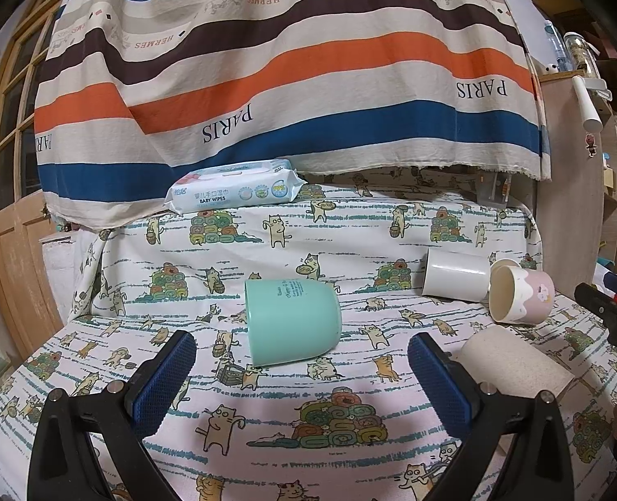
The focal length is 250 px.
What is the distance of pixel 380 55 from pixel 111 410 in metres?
0.510

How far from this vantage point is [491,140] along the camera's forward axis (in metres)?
0.355

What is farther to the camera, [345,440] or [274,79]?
[274,79]

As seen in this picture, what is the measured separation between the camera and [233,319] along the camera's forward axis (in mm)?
337

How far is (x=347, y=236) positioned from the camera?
392mm

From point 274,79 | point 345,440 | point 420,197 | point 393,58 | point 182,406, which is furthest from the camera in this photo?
point 420,197

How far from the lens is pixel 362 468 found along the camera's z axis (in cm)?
12.7

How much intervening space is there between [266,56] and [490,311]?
57.8cm

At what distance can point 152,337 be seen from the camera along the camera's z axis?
0.940ft

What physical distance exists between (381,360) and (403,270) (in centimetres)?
21.6

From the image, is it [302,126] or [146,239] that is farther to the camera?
[302,126]

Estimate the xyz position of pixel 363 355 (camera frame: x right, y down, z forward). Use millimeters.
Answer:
(62, 117, 263)

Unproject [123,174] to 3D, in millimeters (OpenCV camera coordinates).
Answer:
(-300, -128, 317)

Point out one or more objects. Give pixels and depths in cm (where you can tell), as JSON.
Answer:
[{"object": "hanging striped cloth", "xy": [285, 79], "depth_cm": 36.5}, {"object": "mint green cup", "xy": [293, 321], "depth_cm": 22.1}, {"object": "cardboard tube", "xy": [515, 362]}]

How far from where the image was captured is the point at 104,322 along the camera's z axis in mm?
305

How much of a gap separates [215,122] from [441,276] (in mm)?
471

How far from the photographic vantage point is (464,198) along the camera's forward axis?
1.568 feet

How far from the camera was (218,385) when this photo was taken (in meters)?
0.212
